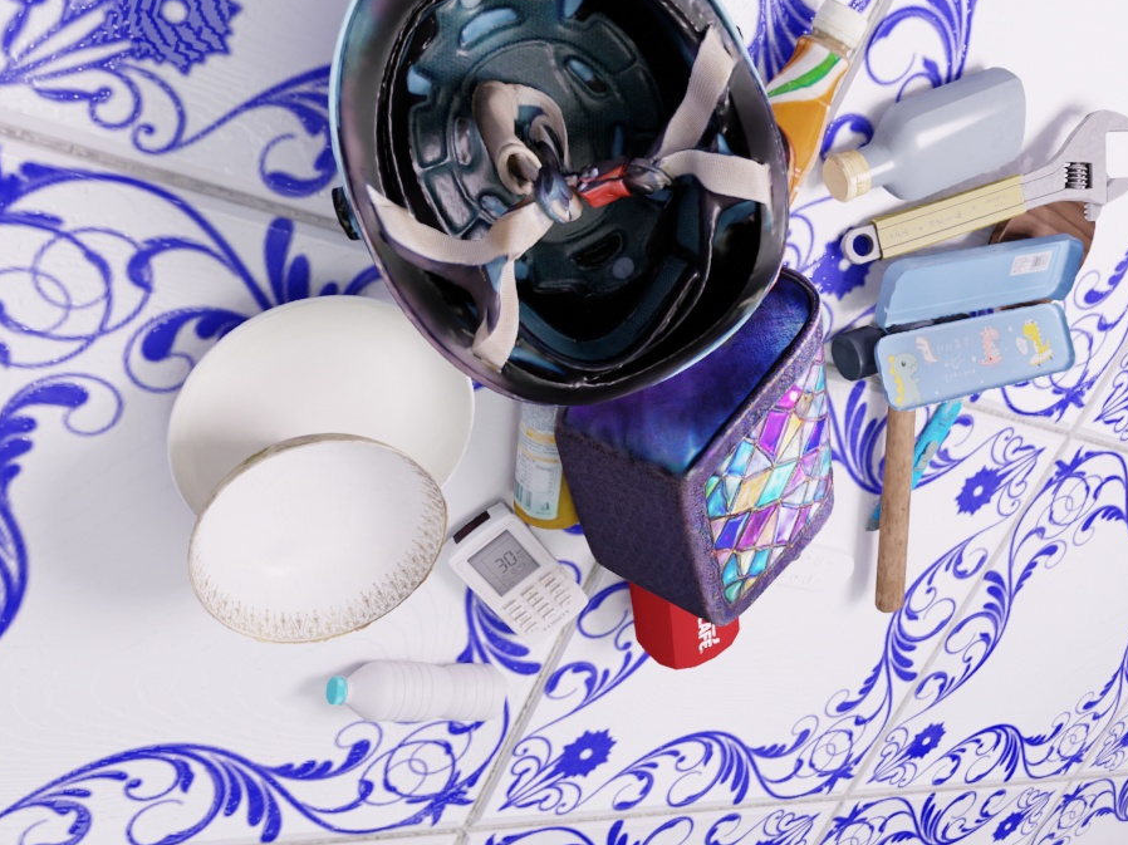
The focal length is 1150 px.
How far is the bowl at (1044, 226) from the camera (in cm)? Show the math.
Endpoints: (994, 227), (1090, 250)
Real size: about 8.4 cm
Size in the image = sqrt((1090 - 994)^2 + (250 - 227)^2) = 99 px
Distance = focal length * real size / size in the image = 1150 * 8.4 / 99 = 97.6 cm
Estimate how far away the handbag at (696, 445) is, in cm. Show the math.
Endpoints: (568, 487), (824, 324)
Real size: about 21.4 cm
Size in the image = sqrt((824 - 568)^2 + (487 - 324)^2) = 303 px
Distance = focal length * real size / size in the image = 1150 * 21.4 / 303 = 81.2 cm
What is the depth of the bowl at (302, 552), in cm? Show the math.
Endpoints: (190, 539), (445, 539)
Real size: about 15.1 cm
Size in the image = 445 - 190 = 255 px
Distance = focal length * real size / size in the image = 1150 * 15.1 / 255 = 68.1 cm
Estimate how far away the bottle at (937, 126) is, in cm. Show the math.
Endpoints: (823, 181), (1026, 104)
Real size: about 15.9 cm
Size in the image = sqrt((1026 - 823)^2 + (181 - 104)^2) = 217 px
Distance = focal length * real size / size in the image = 1150 * 15.9 / 217 = 84.3 cm
